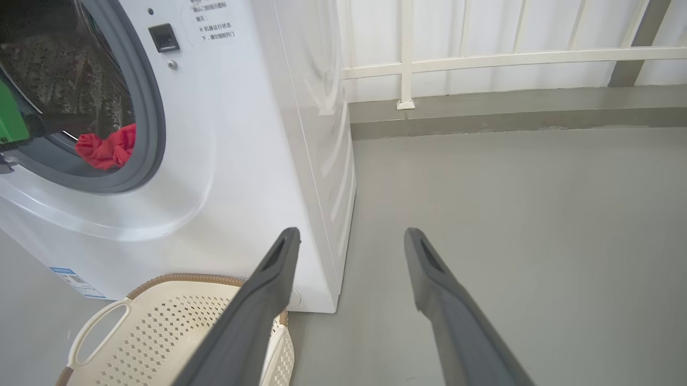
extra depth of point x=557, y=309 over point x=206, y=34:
25 cm
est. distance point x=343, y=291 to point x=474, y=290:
26 cm
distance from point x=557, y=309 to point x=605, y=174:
54 cm
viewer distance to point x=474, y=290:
52 cm
